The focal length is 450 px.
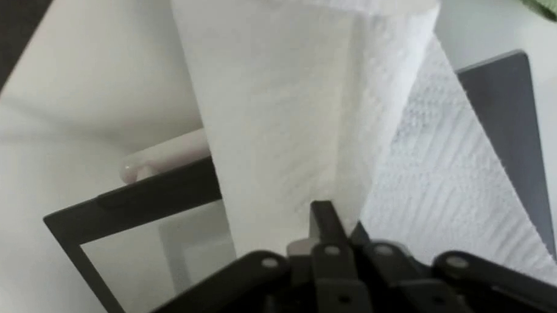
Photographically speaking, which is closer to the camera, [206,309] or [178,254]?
[206,309]

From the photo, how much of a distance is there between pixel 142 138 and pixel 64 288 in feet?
0.493

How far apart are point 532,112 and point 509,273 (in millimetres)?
134

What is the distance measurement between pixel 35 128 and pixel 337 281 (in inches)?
11.37

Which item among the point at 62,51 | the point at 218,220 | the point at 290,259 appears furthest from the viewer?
the point at 62,51

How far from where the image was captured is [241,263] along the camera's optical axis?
11.8cm

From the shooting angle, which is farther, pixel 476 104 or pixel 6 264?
pixel 6 264

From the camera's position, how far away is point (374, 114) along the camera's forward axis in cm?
15.6

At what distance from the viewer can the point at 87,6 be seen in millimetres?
290

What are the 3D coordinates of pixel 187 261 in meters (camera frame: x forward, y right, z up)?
(0.282, -0.059, -0.068)

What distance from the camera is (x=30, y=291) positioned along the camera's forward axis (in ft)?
1.161

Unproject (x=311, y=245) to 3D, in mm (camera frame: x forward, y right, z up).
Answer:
(146, 11, -29)

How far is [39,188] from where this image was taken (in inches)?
12.92

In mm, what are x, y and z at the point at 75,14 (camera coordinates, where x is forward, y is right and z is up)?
(293, -134, 93)

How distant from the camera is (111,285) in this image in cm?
28.8

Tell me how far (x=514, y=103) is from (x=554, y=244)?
9.4 centimetres

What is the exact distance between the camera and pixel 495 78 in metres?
0.216

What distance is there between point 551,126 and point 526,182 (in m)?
0.056

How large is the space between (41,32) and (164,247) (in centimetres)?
16.8

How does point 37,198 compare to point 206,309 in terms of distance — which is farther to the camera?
point 37,198

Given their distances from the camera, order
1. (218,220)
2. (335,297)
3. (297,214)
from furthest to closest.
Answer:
(218,220)
(297,214)
(335,297)

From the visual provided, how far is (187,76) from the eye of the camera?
295mm

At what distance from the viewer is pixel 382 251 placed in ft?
0.417
